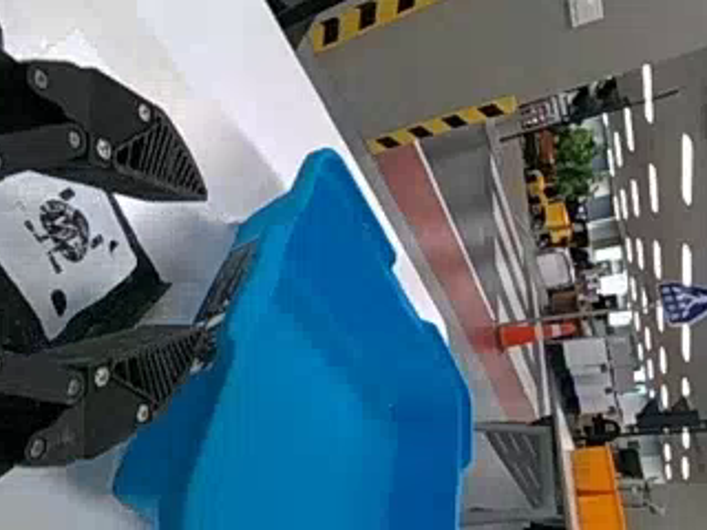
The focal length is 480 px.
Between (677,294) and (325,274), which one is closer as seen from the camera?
(325,274)

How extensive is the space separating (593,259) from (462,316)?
20.084ft

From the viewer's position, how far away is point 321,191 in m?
0.315

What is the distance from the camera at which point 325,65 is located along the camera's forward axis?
7.613ft

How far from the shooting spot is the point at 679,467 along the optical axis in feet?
23.863

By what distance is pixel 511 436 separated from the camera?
6.494 ft

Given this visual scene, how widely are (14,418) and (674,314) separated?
15.134 ft

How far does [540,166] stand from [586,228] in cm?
146.2

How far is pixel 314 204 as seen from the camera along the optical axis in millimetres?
323

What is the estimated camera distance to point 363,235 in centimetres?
34.5

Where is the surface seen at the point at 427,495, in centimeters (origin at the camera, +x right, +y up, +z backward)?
(6.8, -21.1, -43.5)

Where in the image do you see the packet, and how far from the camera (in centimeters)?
[56, 250], 21.4 centimeters

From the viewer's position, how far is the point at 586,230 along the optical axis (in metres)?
8.791

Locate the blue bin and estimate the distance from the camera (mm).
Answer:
(332, 365), 409 mm

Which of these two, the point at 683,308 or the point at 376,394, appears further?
the point at 683,308

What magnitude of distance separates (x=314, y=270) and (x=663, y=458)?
9.029m

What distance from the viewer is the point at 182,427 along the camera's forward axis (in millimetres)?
200

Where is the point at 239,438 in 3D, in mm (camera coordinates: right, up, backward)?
(-72, -110, -302)

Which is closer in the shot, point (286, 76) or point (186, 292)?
point (186, 292)
